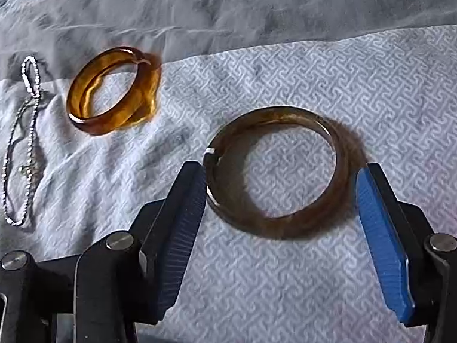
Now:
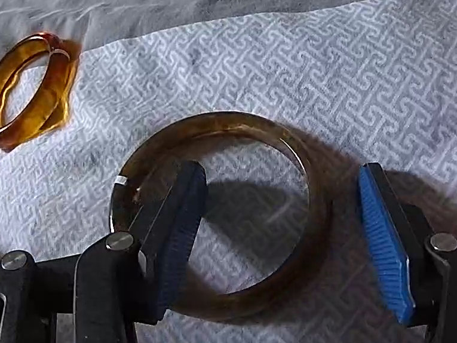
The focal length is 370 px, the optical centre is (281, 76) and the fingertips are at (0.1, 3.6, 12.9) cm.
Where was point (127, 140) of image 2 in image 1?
[209, 126]
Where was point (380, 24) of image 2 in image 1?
[385, 50]
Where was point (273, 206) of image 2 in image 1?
[311, 167]
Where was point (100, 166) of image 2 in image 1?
[187, 144]
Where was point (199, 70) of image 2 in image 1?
[261, 79]
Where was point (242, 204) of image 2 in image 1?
[291, 164]
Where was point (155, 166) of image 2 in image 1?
[230, 145]
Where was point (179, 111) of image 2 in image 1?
[246, 106]
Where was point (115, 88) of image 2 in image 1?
[195, 90]
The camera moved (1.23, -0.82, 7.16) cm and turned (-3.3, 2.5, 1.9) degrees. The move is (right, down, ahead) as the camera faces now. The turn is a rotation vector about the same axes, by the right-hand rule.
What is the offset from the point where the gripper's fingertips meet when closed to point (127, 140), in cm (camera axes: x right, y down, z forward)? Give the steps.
In image 1: (209, 126)
Lens distortion: too large to triangulate
Depth ~ 13.9 cm
Right of the camera ~ -6.2 cm
Down from the camera ~ 2.6 cm
Offset = (right, down, depth) - fingertips = (-6.2, 2.6, 13.9) - (0.1, 3.6, 12.9) = (-6.3, -1.0, 1.0) cm
Between the fingers? no
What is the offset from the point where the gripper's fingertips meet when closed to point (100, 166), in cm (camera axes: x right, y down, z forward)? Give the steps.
In image 1: (187, 144)
Lens distortion: too large to triangulate
Depth ~ 13.4 cm
Right of the camera ~ -7.4 cm
Down from the camera ~ 3.6 cm
Offset = (right, down, depth) - fingertips = (-7.4, 3.6, 13.4) - (0.1, 3.6, 12.9) = (-7.5, 0.0, 0.5) cm
Between the fingers? no
